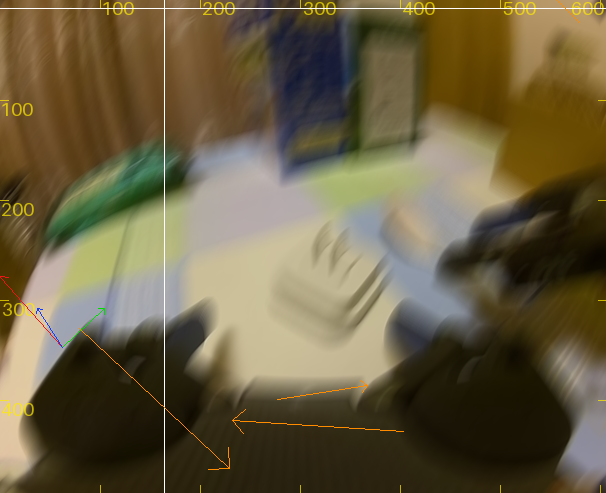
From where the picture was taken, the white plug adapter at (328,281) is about 16.7 cm away.
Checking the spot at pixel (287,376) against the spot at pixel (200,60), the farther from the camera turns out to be the spot at pixel (200,60).
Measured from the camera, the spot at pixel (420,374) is 6.6 cm away.
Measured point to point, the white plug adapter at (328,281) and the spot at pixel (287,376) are 6.1 cm apart.
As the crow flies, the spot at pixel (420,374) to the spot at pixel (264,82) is 33.4 cm.
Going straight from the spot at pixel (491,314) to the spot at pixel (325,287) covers 12.5 cm.
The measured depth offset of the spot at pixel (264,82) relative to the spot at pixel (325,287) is 13.4 cm.
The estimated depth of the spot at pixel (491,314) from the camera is 16.4 cm.
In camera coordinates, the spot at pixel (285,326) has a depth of 17.7 cm.
